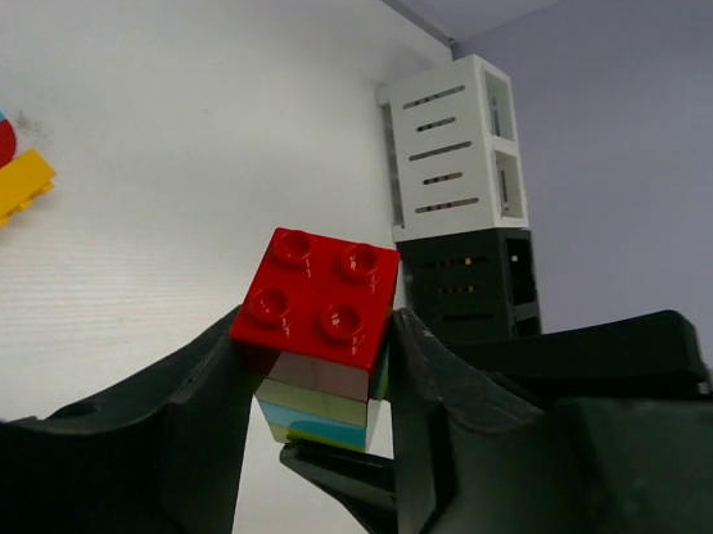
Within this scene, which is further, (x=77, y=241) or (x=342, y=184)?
(x=342, y=184)

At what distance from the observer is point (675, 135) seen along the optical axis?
667 millimetres

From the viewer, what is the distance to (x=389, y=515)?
0.535ft

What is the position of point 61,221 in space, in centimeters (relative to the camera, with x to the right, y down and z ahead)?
(-18.6, -2.9, 30.6)

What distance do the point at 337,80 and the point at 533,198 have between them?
383 mm

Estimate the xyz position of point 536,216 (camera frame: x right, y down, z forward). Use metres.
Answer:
(0.274, -0.078, 0.774)

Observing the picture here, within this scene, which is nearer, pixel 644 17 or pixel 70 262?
pixel 70 262

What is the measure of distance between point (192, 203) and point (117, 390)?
0.321 meters

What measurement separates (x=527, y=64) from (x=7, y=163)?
2.413ft

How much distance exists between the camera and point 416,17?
737 mm

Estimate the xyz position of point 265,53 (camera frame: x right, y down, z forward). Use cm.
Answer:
(-8.6, -20.1, 46.5)

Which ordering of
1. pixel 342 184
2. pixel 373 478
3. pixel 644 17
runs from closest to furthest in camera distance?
pixel 373 478, pixel 342 184, pixel 644 17

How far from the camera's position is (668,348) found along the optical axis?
0.153 meters

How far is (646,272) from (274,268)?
0.700m

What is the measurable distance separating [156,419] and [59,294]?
11.01 inches

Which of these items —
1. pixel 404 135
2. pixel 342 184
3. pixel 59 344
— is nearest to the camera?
pixel 59 344

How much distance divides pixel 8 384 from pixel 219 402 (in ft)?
0.804

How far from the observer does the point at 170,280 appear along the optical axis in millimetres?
364

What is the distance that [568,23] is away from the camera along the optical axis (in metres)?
0.742

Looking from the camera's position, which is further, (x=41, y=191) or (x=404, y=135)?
(x=404, y=135)

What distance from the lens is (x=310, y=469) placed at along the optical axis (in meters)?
0.155

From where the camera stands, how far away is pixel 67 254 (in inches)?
12.08

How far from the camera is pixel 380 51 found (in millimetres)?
628
